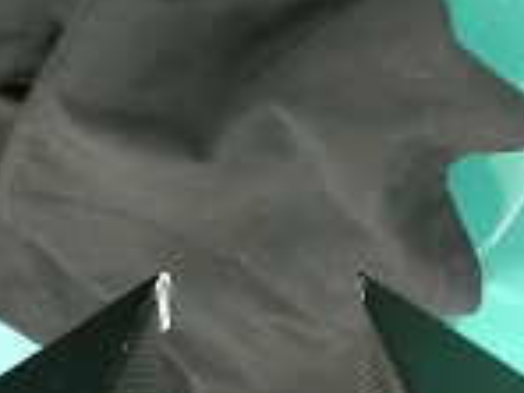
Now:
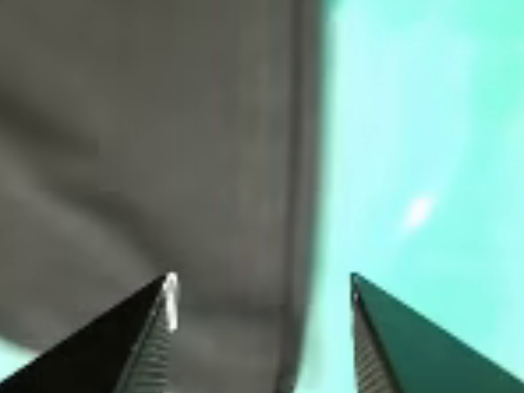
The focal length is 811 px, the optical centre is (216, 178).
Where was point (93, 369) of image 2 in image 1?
on the gripper
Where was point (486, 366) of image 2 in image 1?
on the gripper
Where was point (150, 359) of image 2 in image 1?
on the gripper
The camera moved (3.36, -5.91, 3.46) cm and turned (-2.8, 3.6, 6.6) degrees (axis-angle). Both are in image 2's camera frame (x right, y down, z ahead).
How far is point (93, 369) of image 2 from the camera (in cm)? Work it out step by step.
In image 1: it moves with the camera, so can't triangulate
Depth by eye ≈ 12.1 cm
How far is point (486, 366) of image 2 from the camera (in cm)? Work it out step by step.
In image 1: it moves with the camera, so can't triangulate
Depth by eye ≈ 12.0 cm
